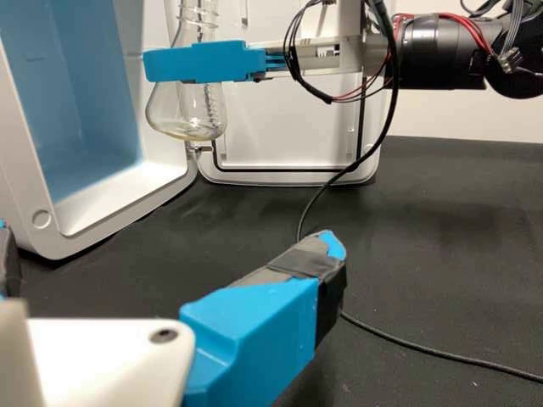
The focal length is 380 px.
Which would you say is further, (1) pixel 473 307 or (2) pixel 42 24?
(2) pixel 42 24

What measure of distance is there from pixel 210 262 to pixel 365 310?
0.525 feet

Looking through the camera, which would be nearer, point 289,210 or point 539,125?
point 289,210

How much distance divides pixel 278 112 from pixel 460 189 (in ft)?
0.883

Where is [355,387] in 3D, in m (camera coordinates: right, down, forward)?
(0.057, 0.120, 0.252)

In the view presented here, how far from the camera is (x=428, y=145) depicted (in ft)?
2.284

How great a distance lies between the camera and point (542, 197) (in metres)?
0.490

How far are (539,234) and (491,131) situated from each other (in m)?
0.345

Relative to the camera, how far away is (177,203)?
52.4 cm

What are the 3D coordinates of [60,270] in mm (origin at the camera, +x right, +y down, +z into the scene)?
(-211, 66, 388)

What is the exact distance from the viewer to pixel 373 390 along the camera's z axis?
249mm

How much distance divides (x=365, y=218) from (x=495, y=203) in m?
0.168

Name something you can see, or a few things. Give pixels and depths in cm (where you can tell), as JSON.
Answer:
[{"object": "black cable", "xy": [406, 343]}, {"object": "held flask", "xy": [189, 102]}, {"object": "incubator", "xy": [84, 203], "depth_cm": 46.8}]

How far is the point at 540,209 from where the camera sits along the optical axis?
463 millimetres

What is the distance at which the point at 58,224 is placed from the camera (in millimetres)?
387

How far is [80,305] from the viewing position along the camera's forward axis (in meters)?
0.338

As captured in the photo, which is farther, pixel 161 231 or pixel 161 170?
pixel 161 170

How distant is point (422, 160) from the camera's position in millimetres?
628
